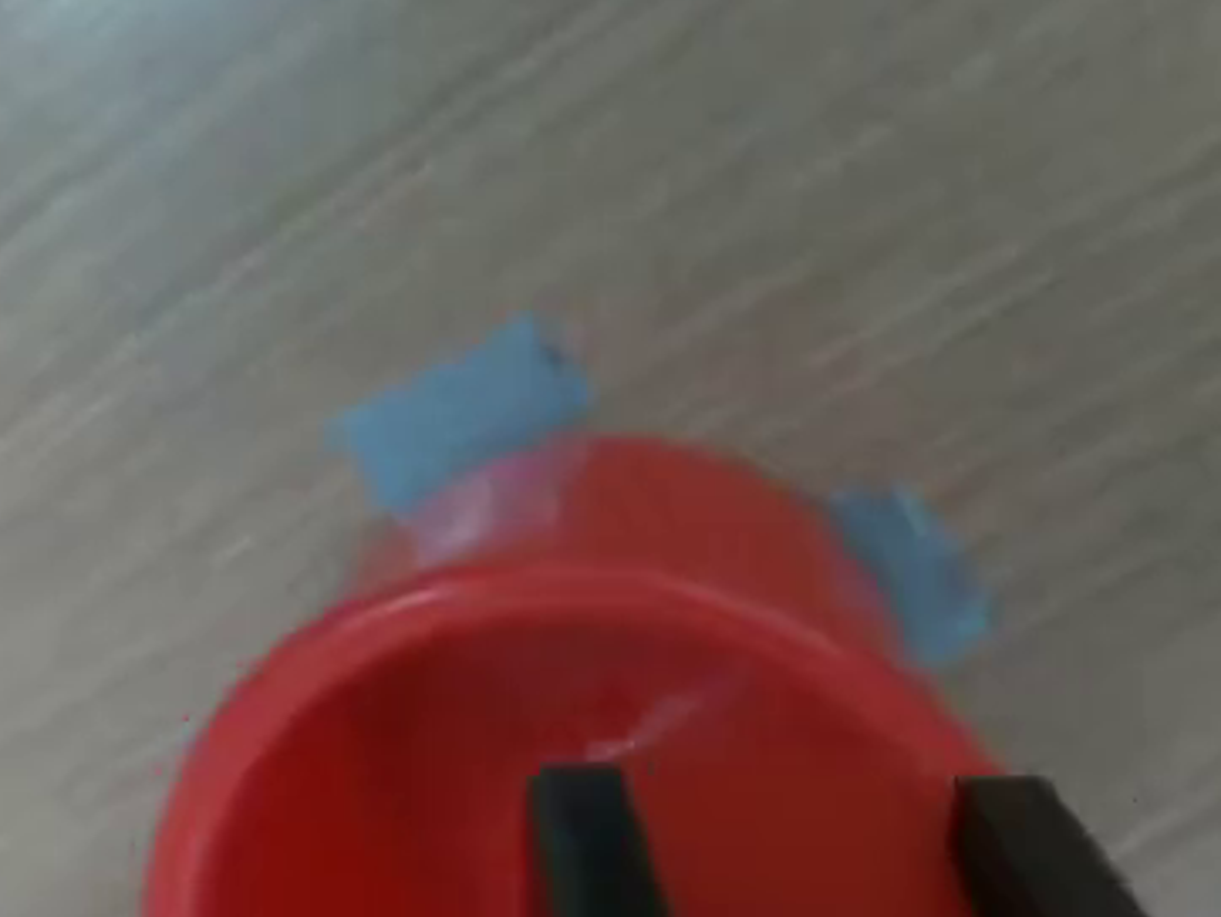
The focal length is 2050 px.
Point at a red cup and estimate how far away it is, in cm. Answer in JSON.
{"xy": [635, 605], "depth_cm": 20.8}
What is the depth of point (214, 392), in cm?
28.6
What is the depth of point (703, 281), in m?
0.272
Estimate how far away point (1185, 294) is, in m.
0.263
